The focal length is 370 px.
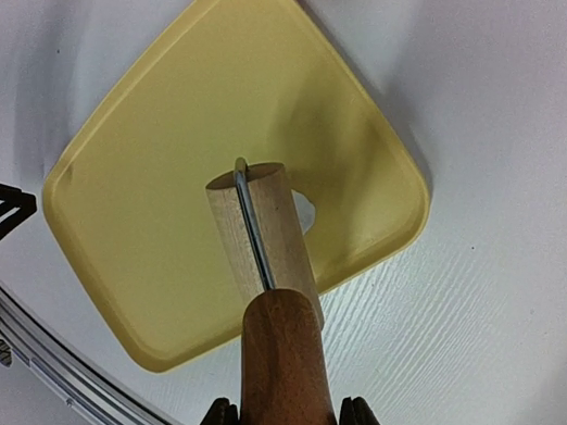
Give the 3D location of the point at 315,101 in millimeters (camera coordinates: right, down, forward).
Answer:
(20, -72, 234)

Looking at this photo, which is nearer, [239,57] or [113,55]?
[239,57]

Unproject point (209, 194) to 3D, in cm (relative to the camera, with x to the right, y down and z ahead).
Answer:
(-3.4, -0.9, 17.0)

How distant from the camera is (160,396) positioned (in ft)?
1.142

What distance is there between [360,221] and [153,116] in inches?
6.90

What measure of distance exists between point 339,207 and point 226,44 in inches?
5.46

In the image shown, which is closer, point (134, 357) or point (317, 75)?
point (317, 75)

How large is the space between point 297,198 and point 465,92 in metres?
0.130

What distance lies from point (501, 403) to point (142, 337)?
0.325 metres

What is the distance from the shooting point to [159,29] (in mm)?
261

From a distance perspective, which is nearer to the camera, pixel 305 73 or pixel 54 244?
pixel 305 73

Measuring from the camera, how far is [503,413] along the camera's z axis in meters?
0.233

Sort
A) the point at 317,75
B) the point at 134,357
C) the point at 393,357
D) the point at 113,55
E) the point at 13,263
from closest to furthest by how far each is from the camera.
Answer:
the point at 317,75
the point at 393,357
the point at 113,55
the point at 134,357
the point at 13,263

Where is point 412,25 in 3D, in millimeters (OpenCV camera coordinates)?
(79, -117, 205)

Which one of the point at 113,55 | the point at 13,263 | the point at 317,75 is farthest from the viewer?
the point at 13,263

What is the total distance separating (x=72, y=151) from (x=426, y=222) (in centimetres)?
30.8

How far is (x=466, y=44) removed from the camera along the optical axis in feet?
0.644

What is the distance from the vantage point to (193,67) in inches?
10.09

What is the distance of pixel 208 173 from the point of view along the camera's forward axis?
0.887 feet

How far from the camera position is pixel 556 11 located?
6.69 inches

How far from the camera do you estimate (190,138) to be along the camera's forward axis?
26.9 cm

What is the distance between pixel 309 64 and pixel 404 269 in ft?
0.487

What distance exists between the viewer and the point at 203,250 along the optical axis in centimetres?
28.6
